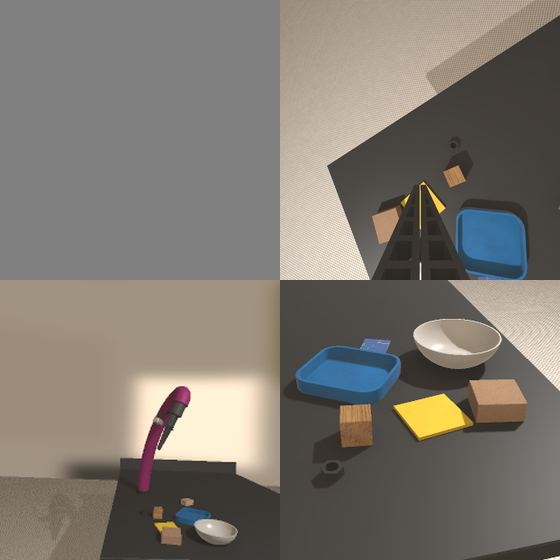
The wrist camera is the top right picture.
[request] Tell me the distance from the viewpoint to the tray. Report lengths in inches. Just the number.
[reply] 15.2
[request] What is the separation between the fingertips and the nut in inches? Just the number.
[reply] 12.9
[request] In a straight line, how far is the box seen at column 386, row 222 from the fingertips in inches? Just the number.
[reply] 14.2
